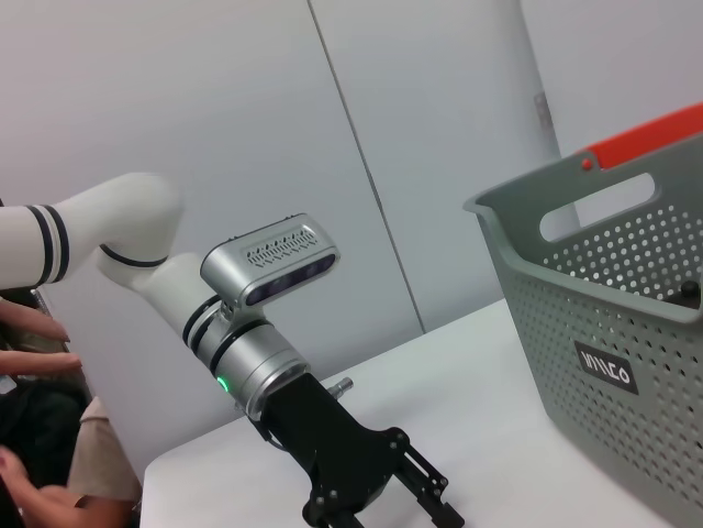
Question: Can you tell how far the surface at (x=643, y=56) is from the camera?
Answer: That's 68.4 cm.

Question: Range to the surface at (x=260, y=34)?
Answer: It's roughly 78.0 cm from the lens.

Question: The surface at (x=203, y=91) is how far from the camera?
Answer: It's 77.4 cm away.

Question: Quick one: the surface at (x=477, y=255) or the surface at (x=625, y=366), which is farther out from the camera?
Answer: It's the surface at (x=477, y=255).

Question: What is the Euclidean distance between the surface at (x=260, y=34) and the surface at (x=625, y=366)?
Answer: Close to 58.4 cm.

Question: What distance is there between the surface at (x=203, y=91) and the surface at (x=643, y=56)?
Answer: ~47.7 cm

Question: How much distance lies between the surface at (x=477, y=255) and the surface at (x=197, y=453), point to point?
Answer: Somewhere around 43.3 cm.

